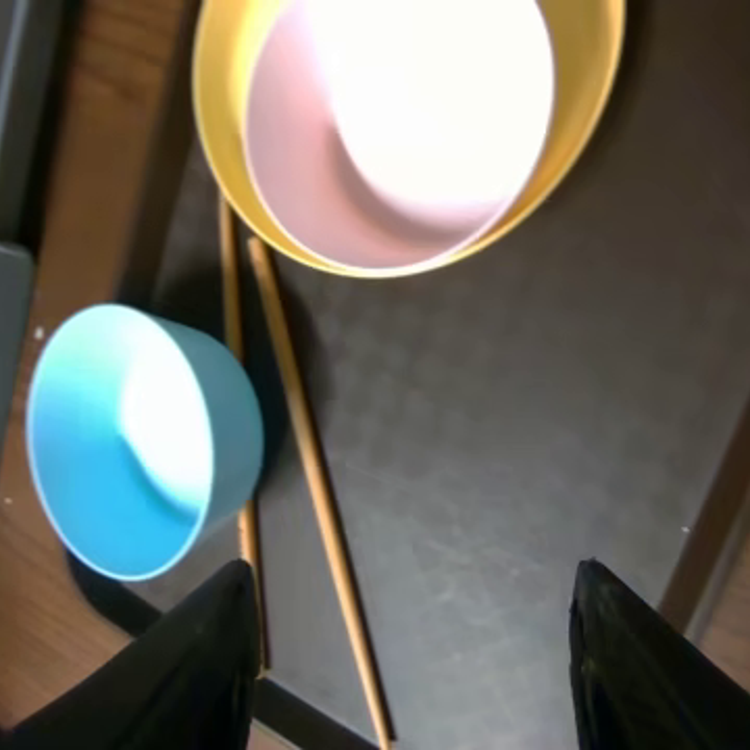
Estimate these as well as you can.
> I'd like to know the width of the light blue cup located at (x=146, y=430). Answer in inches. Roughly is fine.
5
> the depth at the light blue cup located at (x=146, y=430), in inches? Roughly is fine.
14
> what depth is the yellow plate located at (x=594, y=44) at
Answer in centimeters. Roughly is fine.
25
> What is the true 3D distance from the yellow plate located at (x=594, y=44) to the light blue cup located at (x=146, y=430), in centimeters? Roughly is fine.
27
